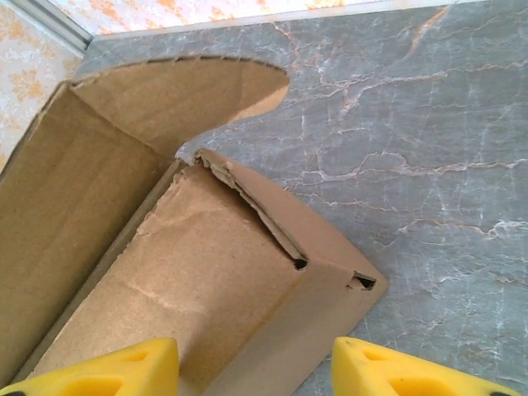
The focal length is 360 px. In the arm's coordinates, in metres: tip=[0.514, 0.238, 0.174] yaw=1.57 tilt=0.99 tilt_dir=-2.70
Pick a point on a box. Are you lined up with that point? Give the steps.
Box: at (204, 267)
Spot straight below the gripper: (397, 362)
Error right in the picture ~ -0.015 m
Error up in the picture ~ 0.024 m
Picture right, in the arm's axes = (cos(yaw), sin(yaw)) = (cos(1.57), sin(1.57)) = (0.001, 1.000)
Picture up, in the arm's axes = (-sin(yaw), cos(yaw)) = (-1.000, 0.001)
Move = error right * picture right + error up * picture up = -0.015 * (0.001, 1.000) + 0.024 * (-1.000, 0.001) = (-0.024, -0.015) m
Target = tip + move = (0.514, 0.238) + (-0.024, -0.015) = (0.490, 0.223) m
Distance to move = sqrt((-0.024)**2 + (-0.015)**2) = 0.028 m
Lined up (within 0.02 m)? 0.028 >= 0.02, so no
